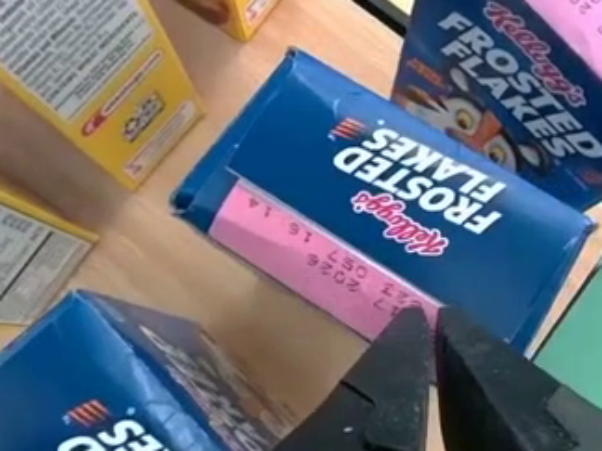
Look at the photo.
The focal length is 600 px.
As seen in the photo, which lies farther from the camera: the surface at x=517, y=249 or the surface at x=298, y=362? Answer: The surface at x=298, y=362.
As seen in the photo, which lies farther from the camera: the surface at x=67, y=121 or the surface at x=586, y=346? Answer: The surface at x=586, y=346.
As seen in the photo, which lies farther from the camera: the surface at x=140, y=23 or the surface at x=543, y=0? Answer: The surface at x=140, y=23.
How far is the surface at x=517, y=249 located from the surface at x=140, y=23? Answer: 4.9 inches.
